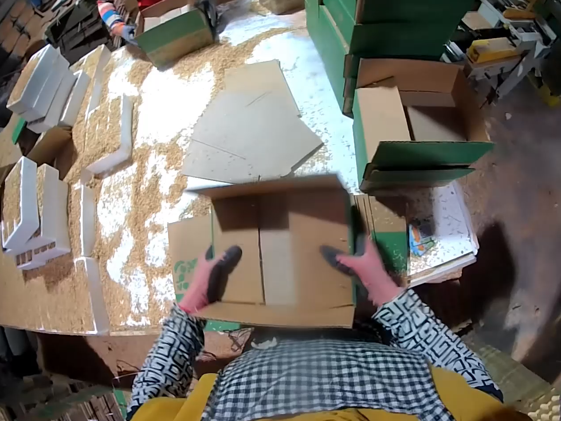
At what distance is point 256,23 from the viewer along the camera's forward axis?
0.84m

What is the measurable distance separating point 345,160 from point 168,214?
1.690ft

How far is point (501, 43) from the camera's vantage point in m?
0.74

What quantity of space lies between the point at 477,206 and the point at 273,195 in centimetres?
144.6

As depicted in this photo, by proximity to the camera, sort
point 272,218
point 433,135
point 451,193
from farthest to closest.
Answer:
1. point 451,193
2. point 433,135
3. point 272,218

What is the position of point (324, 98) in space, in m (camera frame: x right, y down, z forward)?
(0.126, -0.331, 0.747)

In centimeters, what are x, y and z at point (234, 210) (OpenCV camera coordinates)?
(-8.1, 0.0, 47.0)

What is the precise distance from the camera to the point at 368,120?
1.639 feet

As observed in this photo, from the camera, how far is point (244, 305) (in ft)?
1.48

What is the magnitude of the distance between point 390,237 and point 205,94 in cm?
70.2

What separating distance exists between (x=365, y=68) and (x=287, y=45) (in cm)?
42.3

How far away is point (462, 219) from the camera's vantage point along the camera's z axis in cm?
62.0

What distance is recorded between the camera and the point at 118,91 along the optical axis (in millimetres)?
880

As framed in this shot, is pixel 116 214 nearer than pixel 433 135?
No

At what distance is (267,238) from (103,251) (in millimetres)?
623

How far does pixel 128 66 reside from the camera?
88.4 cm

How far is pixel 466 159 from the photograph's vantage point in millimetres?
445

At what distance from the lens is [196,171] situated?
2.434ft

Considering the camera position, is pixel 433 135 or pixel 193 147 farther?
pixel 193 147

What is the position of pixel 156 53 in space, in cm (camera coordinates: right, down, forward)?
(-46.1, -55.6, 78.5)

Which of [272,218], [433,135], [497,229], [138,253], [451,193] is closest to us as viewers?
[272,218]

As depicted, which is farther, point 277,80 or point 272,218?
point 277,80

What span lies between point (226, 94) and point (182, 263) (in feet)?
1.67
